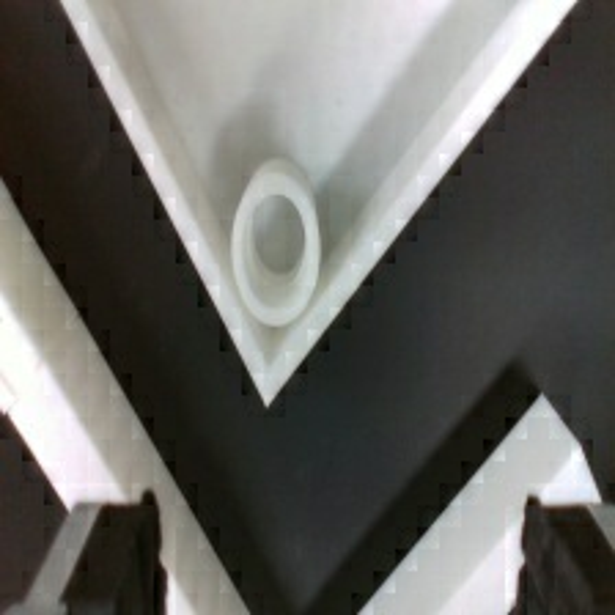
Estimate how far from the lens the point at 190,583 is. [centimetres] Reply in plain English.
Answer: From the lens, the point at 190,583 is about 18.2 cm away.
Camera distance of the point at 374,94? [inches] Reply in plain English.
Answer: The camera is separated from the point at 374,94 by 7.0 in.
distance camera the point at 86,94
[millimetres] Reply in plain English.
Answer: Relative to the camera, the point at 86,94 sits at a depth of 173 mm.
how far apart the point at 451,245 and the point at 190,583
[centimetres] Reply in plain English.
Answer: Measured point to point, the point at 451,245 and the point at 190,583 are 13.8 cm apart.
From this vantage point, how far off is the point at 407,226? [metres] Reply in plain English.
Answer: The depth of the point at 407,226 is 0.187 m.
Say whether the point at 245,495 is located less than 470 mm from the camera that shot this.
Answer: Yes.
